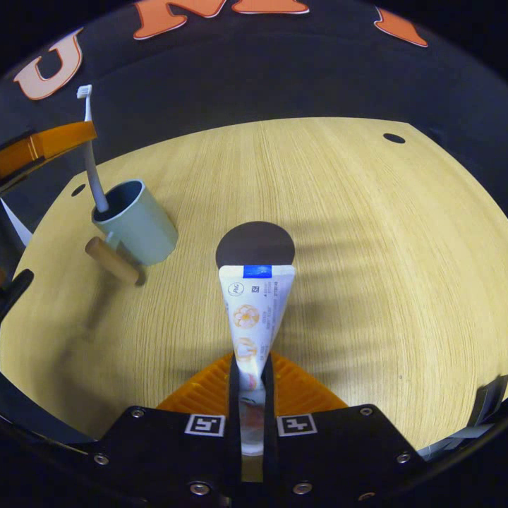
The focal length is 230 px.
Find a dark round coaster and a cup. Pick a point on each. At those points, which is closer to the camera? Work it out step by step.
Dark round coaster: pixel (257, 244), depth ≈ 24.3 cm
Cup: pixel (135, 224), depth ≈ 20.4 cm
Compare the depths: 20.4 < 24.3
Answer: cup
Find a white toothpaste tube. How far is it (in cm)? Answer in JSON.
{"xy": [254, 283], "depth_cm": 11.3}
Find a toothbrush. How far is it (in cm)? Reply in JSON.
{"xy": [97, 188], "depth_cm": 17.1}
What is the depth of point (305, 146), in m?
0.334
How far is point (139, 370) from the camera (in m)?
0.198
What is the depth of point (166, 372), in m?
0.193
